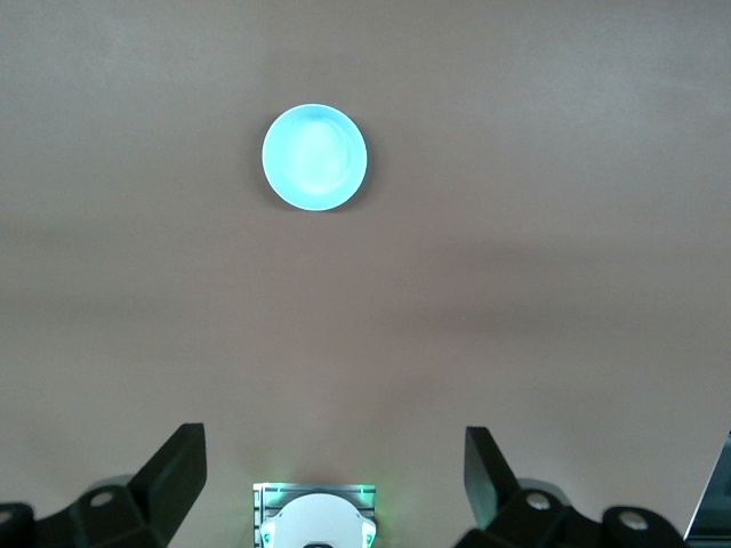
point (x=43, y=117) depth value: 51.7 cm
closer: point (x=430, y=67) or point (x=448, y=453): Point (x=430, y=67)
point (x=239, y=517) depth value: 71.8 cm
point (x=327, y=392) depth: 65.3 cm
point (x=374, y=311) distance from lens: 61.7 cm
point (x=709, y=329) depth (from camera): 65.8 cm
